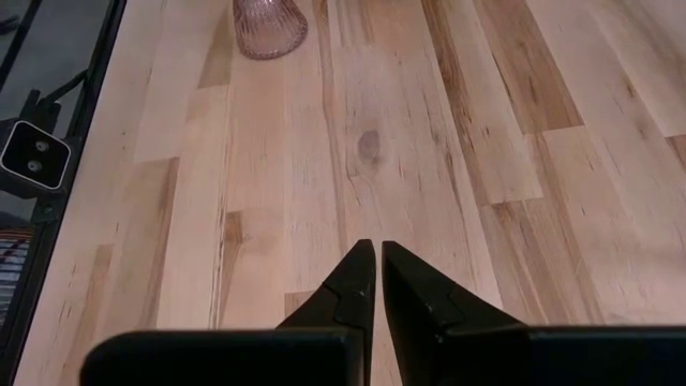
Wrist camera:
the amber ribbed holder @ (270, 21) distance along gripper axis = 23.6 cm
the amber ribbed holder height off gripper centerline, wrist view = Up: 9.1 cm
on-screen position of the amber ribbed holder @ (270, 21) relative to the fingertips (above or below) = Above
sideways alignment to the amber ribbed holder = Left: 8.0 cm
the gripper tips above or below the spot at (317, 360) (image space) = Above
